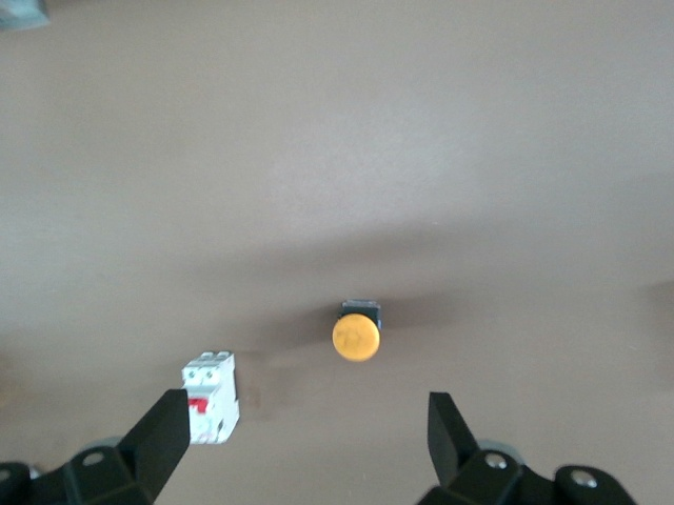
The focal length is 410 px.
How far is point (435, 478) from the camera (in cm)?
42.9
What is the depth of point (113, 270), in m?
0.428
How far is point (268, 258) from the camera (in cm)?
41.5
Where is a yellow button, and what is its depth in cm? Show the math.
Position in the image: (354, 334)
Edge pixels: (356, 314), (356, 361)
Size in the image = 361 − 314 = 47 px
Actual size ≈ 4.0 cm
Depth = focal length × actual size ÷ size in the image = 410 × 4.0 ÷ 47 = 34.9 cm
